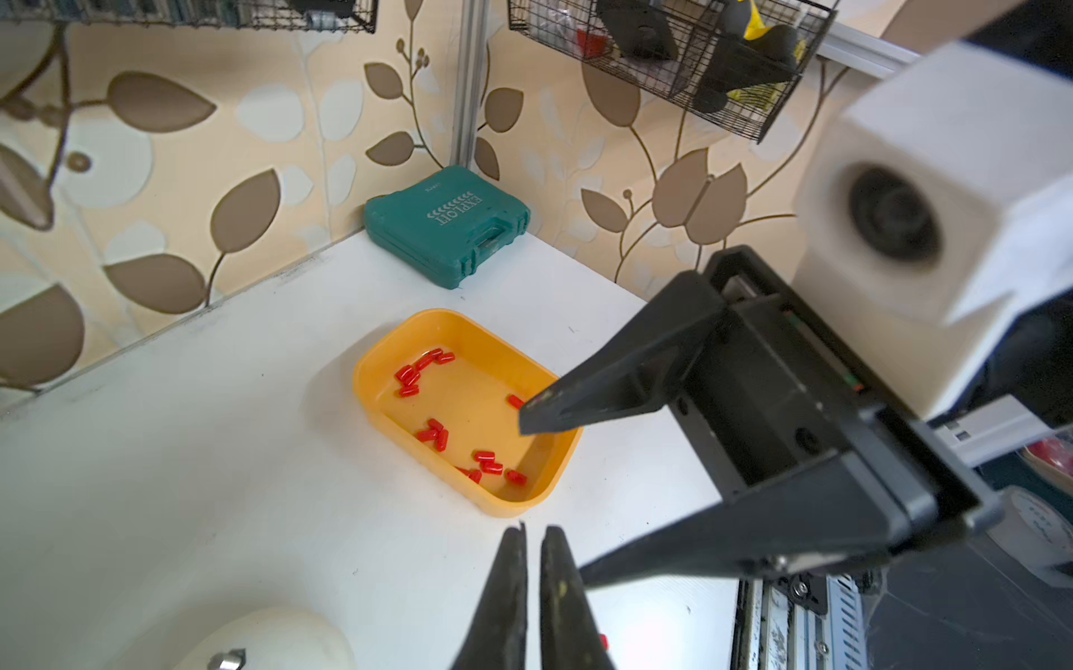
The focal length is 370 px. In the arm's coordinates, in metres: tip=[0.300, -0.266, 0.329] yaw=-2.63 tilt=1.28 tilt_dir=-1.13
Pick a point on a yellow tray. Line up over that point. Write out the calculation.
Yellow tray: at (467, 387)
Going straight down, the gripper lands: below the picture
Error right in the picture ≈ -0.021 m
Error up in the picture ≈ 0.271 m
Picture right, in the arm's axes = (cos(yaw), sin(yaw)) = (cos(-2.63), sin(-2.63)) = (-0.872, -0.490)
Picture up, in the arm's axes = (-sin(yaw), cos(yaw)) = (0.490, -0.872)
Move = error right × picture right + error up × picture up = -0.021 × (-0.872, -0.490) + 0.271 × (0.490, -0.872) = (0.151, -0.226) m
Goal = tip + move = (0.300, -0.266) + (0.151, -0.226) = (0.451, -0.492) m
Distance to move = √(0.151² + (-0.226)²) = 0.272 m
Already lined up (within 0.02 m)? 0.272 ≥ 0.02, so no
